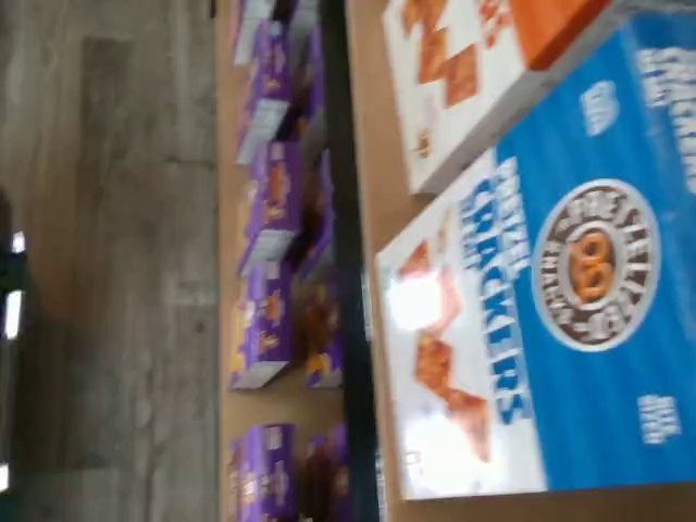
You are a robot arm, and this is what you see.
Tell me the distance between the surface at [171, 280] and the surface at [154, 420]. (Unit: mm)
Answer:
around 228 millimeters
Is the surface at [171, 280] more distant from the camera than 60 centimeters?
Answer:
yep
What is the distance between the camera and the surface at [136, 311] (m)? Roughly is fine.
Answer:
around 1.05 meters
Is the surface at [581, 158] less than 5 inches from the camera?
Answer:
nope
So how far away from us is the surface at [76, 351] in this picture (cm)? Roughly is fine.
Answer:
around 100 centimeters
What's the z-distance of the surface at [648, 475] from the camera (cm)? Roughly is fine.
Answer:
around 19 centimeters
